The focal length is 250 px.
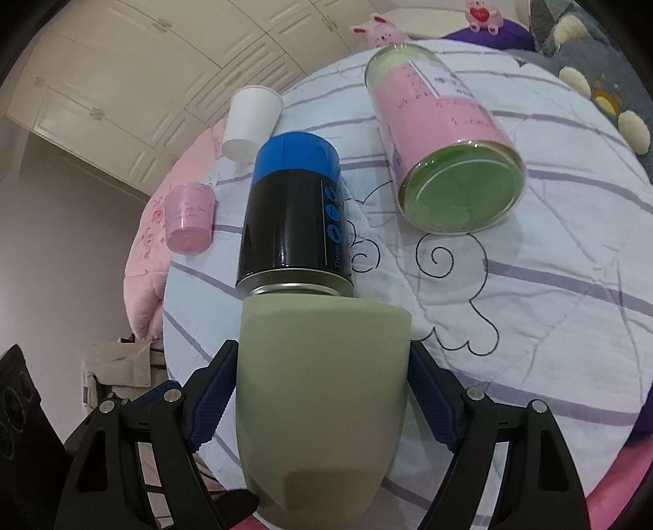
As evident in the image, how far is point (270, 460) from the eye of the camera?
82 mm

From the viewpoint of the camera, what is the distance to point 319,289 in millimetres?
116

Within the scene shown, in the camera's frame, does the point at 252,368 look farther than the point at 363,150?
No

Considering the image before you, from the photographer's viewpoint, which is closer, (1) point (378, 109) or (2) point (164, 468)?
(2) point (164, 468)

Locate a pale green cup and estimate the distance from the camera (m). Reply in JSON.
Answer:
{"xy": [322, 387], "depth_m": 0.086}

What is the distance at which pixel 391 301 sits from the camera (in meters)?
0.13

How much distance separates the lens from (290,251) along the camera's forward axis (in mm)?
112

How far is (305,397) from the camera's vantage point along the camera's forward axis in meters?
0.09

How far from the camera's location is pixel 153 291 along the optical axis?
80.3 centimetres

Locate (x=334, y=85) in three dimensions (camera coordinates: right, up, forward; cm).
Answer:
(1.5, 24.4, 24.6)

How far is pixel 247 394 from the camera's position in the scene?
0.09m

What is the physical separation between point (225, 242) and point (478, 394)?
0.826ft

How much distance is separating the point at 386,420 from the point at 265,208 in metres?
0.12

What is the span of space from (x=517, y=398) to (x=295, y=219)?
138 mm

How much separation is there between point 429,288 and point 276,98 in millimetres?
286

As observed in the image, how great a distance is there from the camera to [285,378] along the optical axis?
0.09 meters

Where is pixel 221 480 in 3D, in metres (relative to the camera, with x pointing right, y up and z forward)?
(-0.087, -0.173, 0.153)

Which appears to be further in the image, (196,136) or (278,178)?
(196,136)
